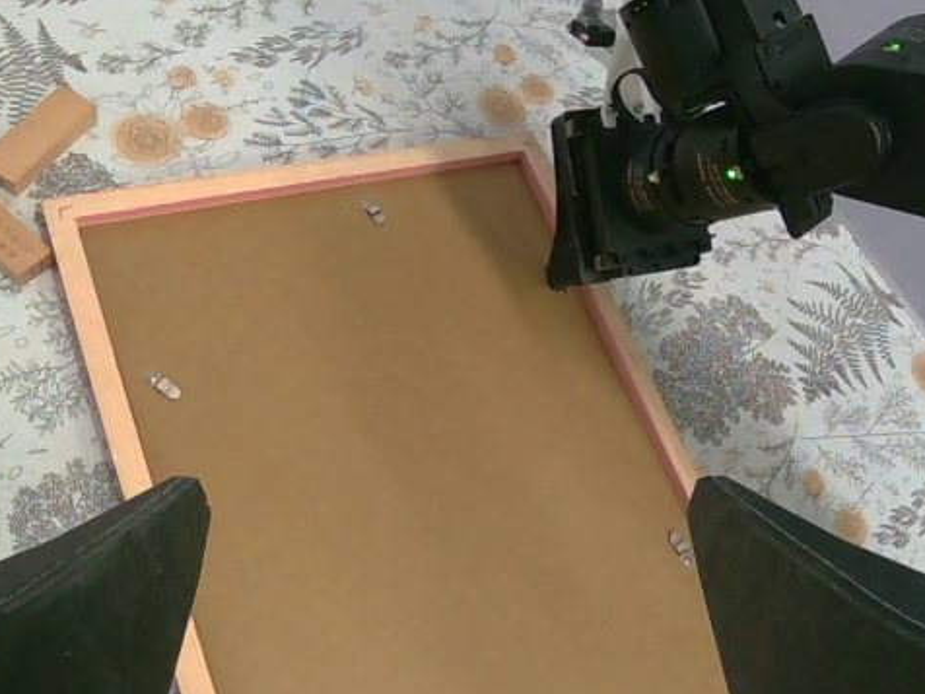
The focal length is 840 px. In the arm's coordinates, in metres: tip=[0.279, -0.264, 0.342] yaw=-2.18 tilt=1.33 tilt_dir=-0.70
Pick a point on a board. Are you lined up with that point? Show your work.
Board: pixel (416, 424)
Spot straight below the gripper: (251, 674)
Gap right in the picture ≈ 0.083 m
Gap up in the picture ≈ 0.147 m
Picture right, in the arm's axes = (cos(yaw), sin(yaw)) = (cos(-2.18), sin(-2.18)) = (-0.572, -0.820)
Picture up, in the arm's axes = (-sin(yaw), cos(yaw)) = (0.820, -0.572)
Move = gap right × picture right + gap up × picture up = 0.083 × (-0.572, -0.820) + 0.147 × (0.820, -0.572) = (0.073, -0.152) m
Target = tip + move = (0.279, -0.264) + (0.073, -0.152) = (0.352, -0.416) m
Distance to move = √(0.073² + (-0.152)²) = 0.169 m
Lined up (within 0.02 m)? 0.169 ≥ 0.02, so no
